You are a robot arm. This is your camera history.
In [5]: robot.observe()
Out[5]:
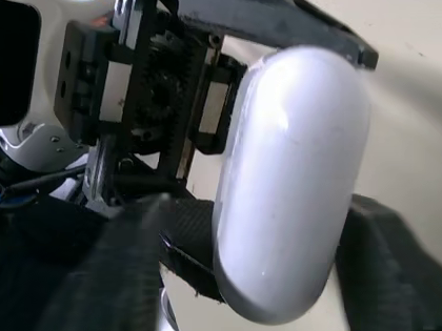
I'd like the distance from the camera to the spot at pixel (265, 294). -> 72 millimeters.
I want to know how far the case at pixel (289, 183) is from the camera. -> 69 millimeters.
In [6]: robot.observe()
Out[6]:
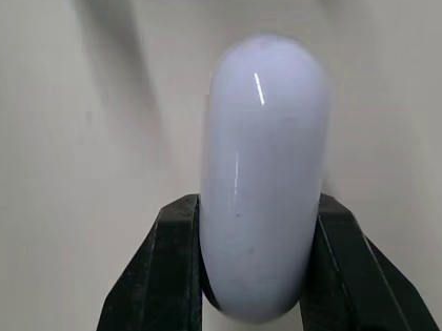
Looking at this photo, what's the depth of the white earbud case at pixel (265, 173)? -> 65 millimeters.
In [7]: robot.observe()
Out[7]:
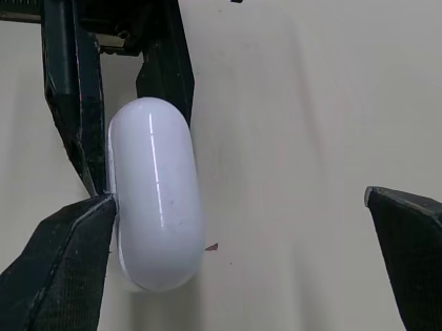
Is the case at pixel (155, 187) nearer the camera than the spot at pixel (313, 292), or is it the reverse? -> The case at pixel (155, 187).
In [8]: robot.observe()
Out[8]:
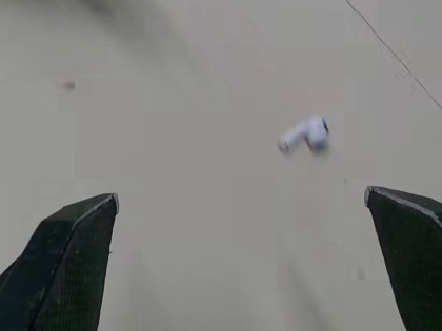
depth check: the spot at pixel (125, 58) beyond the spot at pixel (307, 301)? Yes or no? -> Yes.
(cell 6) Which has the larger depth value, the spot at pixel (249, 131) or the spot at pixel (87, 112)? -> The spot at pixel (87, 112).
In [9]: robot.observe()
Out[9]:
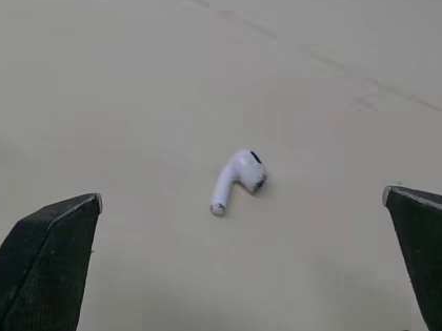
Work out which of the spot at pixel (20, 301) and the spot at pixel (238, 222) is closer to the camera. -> The spot at pixel (20, 301).
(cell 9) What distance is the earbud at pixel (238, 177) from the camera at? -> 174 millimeters.
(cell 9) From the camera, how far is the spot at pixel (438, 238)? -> 81 millimeters.
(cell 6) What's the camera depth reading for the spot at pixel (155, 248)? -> 68 millimeters.
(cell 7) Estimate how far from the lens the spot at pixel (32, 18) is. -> 140 millimeters.
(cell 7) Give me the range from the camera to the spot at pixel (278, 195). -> 209 millimeters.
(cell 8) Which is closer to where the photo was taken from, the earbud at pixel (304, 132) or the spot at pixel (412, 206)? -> The spot at pixel (412, 206).
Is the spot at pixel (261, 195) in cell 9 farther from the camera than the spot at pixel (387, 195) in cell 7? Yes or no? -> Yes.
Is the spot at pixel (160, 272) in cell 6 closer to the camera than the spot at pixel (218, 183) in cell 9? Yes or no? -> Yes.
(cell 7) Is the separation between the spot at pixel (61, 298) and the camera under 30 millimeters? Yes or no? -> No.
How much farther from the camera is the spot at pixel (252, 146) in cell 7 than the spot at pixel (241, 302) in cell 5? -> 145 millimeters.
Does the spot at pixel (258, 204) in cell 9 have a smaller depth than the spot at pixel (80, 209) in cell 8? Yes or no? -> No.
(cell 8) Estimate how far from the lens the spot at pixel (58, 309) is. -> 64 millimeters.
